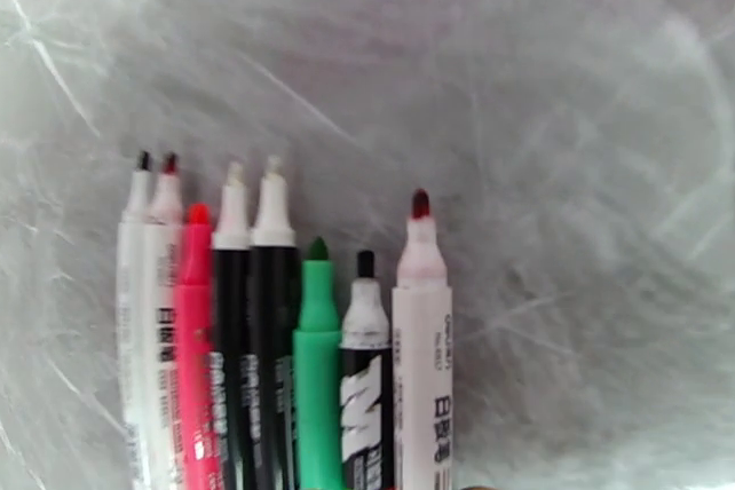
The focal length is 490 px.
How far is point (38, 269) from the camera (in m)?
0.189
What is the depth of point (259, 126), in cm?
14.8
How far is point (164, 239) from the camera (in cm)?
14.4
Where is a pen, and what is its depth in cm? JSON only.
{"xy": [129, 274], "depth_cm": 14.7}
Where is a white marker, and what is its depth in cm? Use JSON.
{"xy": [421, 298], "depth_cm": 12.2}
